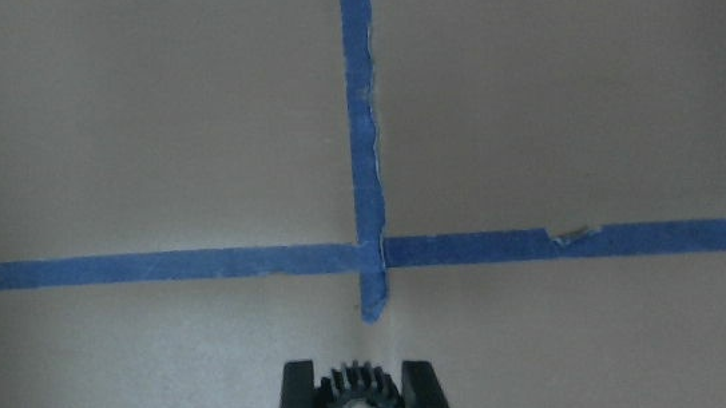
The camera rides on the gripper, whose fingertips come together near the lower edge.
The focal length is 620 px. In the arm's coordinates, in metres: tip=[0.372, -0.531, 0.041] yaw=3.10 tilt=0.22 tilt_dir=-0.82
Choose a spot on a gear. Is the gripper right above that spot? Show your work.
Gear: pixel (357, 400)
Spot straight below the gripper: (357, 400)
Offset right in the image ≈ 0.001 m
Offset up in the image ≈ 0.001 m
Image right, in the arm's axes = (cos(yaw), sin(yaw)) = (cos(3.10), sin(3.10)) = (-0.999, 0.042)
Image up, in the arm's axes = (-sin(yaw), cos(yaw)) = (-0.042, -0.999)
Move = offset right × image right + offset up × image up = 0.001 × (-0.999, 0.042) + 0.001 × (-0.042, -0.999) = (-0.001, -0.001) m
Goal = tip + move = (0.372, -0.531) + (-0.001, -0.001) = (0.371, -0.532) m
Length of the move = √((-0.001)² + (-0.001)²) = 0.001 m
Lined up (within 0.02 m)? 0.001 < 0.02, so yes
